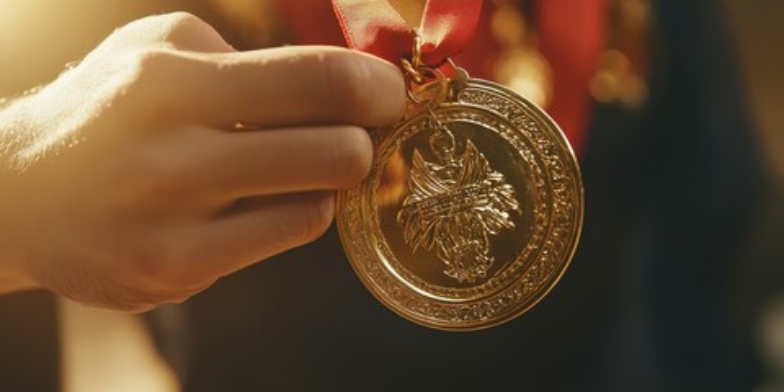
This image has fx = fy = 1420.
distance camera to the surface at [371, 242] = 36.7 centimeters
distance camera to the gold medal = 36.7 centimeters
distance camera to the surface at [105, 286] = 34.4 centimeters
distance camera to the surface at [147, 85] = 32.0 centimeters
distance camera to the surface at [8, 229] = 35.0 centimeters
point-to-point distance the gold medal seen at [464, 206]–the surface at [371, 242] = 2.6 centimeters
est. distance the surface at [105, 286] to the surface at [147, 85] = 5.5 centimeters
